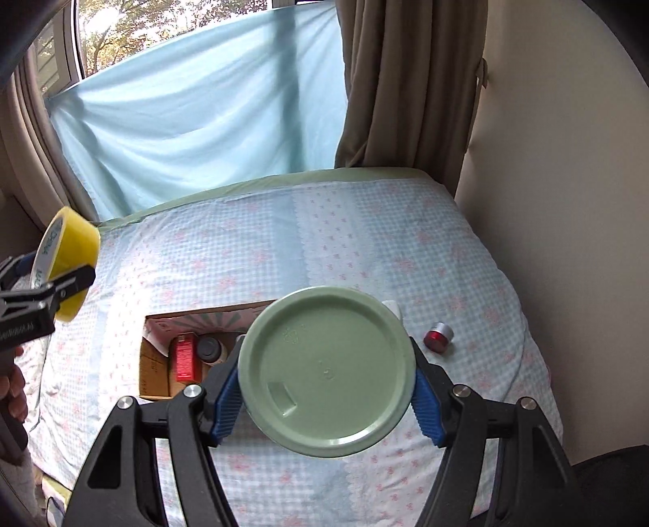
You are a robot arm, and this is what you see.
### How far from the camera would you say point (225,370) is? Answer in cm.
Estimated at 8.7 cm.

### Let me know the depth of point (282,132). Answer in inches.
Point (282,132) sits about 34.4 in away.

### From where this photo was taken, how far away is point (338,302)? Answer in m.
I'd say 0.098 m.

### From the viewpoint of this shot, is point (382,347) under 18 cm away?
yes

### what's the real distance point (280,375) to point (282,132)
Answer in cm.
That's roughly 101.3 cm.

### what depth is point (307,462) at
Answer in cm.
Point (307,462) sits about 35.3 cm away.

